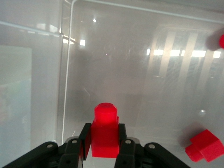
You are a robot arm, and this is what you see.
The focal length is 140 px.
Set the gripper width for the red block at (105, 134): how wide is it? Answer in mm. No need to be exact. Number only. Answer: 30
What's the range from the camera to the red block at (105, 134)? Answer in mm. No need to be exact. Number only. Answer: 145
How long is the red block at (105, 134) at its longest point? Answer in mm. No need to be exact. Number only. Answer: 60
